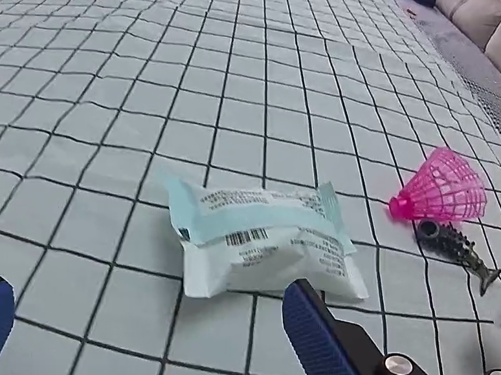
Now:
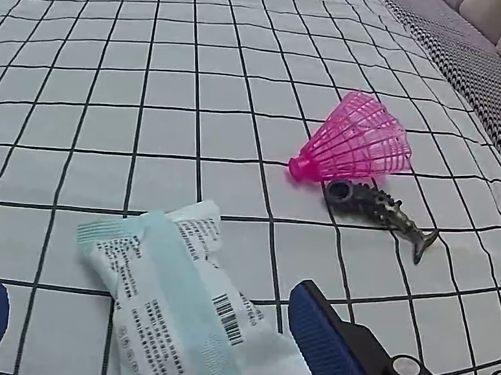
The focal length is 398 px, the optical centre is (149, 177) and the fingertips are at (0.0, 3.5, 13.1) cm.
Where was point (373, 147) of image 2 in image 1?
[457, 195]
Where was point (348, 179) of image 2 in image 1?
[435, 220]
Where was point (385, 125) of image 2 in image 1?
[468, 177]
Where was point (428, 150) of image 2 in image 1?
[491, 205]
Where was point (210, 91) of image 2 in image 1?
[320, 132]
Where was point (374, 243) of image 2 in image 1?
[451, 275]
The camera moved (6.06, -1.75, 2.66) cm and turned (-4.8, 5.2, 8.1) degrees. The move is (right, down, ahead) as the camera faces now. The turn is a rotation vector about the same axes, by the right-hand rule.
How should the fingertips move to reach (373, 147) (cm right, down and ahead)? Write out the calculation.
Match in image 1: (457, 195)
Lens distortion: too large to triangulate
Estimated depth ≈ 20.0 cm
Right of the camera ≈ 12.7 cm
Down from the camera ≈ -1.7 cm
Offset = (right, down, depth) − fingertips = (12.7, -1.7, 20.0) − (0.0, 3.5, 13.1) = (12.7, -5.2, 6.9) cm
Between the fingers? no
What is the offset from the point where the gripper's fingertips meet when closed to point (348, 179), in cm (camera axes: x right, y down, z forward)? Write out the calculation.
Match in image 1: (435, 220)
Lens distortion: too large to triangulate
Estimated depth ≈ 21.5 cm
Right of the camera ≈ 11.8 cm
Down from the camera ≈ 0.1 cm
Offset = (right, down, depth) − fingertips = (11.8, 0.1, 21.5) − (0.0, 3.5, 13.1) = (11.8, -3.4, 8.4) cm
Between the fingers? no
